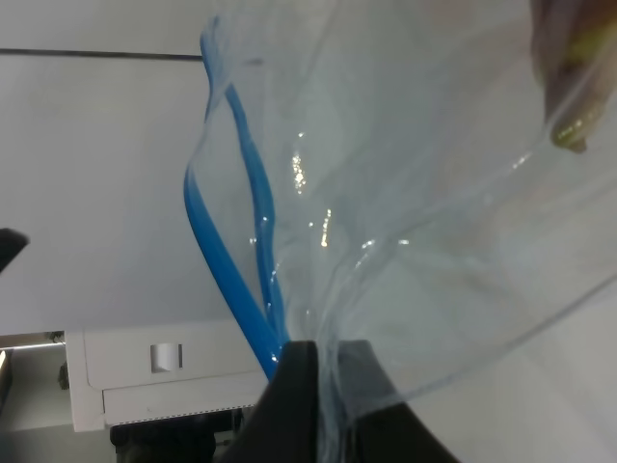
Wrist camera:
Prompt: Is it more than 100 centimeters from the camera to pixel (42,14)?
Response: Nope

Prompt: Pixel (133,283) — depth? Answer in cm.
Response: 86.1 centimeters

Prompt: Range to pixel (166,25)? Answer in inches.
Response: 25.7 inches

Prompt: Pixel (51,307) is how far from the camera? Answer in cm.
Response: 85.7 centimeters

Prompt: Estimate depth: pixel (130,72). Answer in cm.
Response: 68.8 centimeters

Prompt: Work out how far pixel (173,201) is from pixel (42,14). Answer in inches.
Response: 10.3 inches

